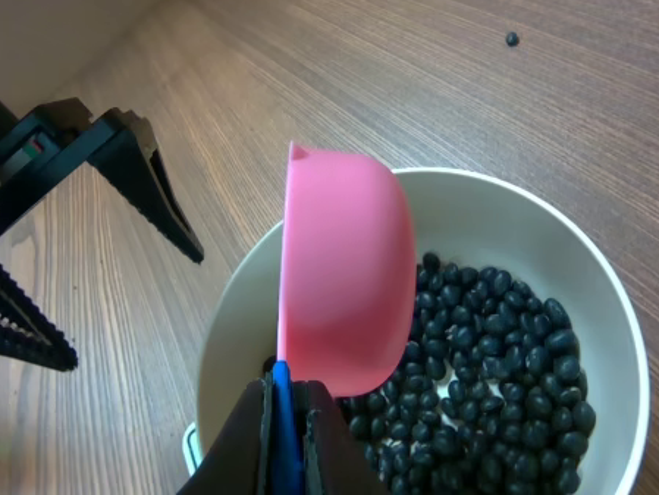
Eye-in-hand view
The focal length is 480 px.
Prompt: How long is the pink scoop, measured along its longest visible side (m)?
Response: 0.068 m

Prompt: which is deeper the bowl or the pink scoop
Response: the bowl

